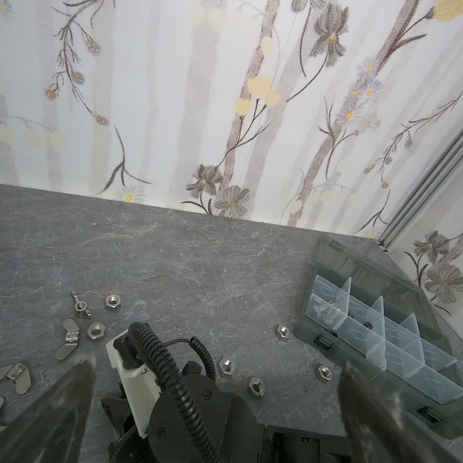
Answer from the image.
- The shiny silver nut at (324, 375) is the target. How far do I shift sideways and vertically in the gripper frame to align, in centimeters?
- right: 19.3 centimetres, then down: 32.9 centimetres
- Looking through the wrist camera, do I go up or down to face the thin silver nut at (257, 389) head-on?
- down
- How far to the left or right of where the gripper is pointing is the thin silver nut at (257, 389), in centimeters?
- right: 6.8 centimetres
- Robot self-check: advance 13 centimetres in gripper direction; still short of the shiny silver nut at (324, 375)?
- yes
